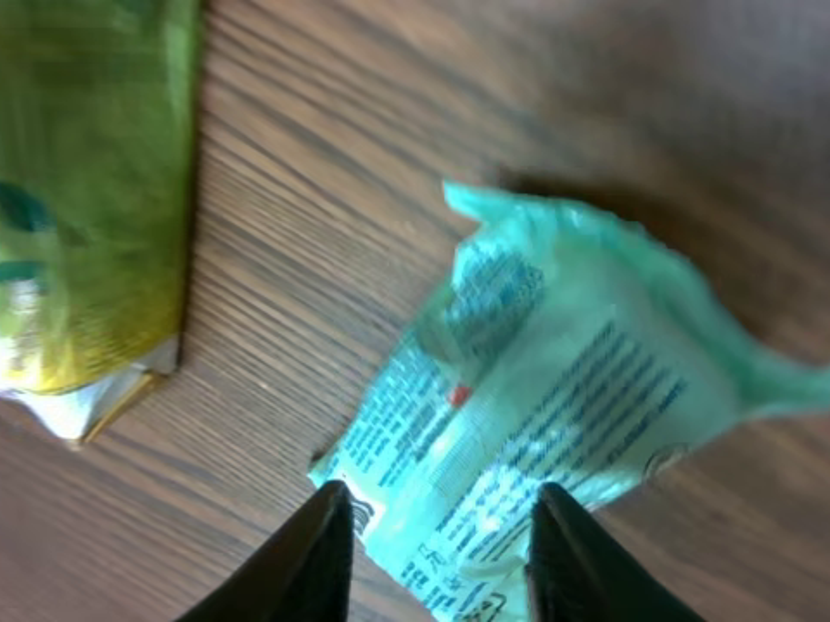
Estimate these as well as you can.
For pointing at the green snack pouch located at column 576, row 368, the required shift in the wrist image is up.
Projected onto the approach axis, the distance from the fingertips to the packet located at column 42, row 87 comes to 4 centimeters.
Compared with the fingertips, the packet located at column 42, row 87 sits off to the side by 8 centimeters to the left.
